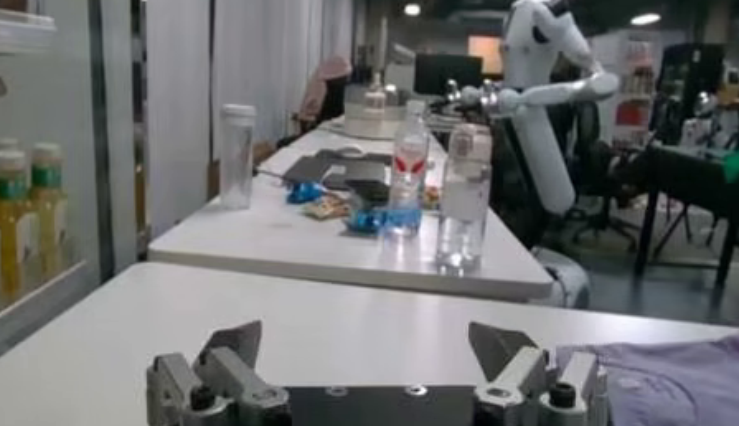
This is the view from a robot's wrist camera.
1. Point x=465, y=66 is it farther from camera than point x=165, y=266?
yes
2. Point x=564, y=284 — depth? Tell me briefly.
Point x=564, y=284 has a depth from the camera of 2.36 m.
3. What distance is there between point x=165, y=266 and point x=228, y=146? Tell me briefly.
The estimated distance from point x=228, y=146 to point x=165, y=266 is 0.36 m.
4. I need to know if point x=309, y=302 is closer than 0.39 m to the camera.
no
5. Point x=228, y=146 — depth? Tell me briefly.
The camera sees point x=228, y=146 at a depth of 1.01 m.
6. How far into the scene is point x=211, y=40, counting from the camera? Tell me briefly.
Point x=211, y=40 has a depth from the camera of 3.10 m.
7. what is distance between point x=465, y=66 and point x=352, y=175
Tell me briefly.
Between point x=465, y=66 and point x=352, y=175, the distance is 3.58 m.
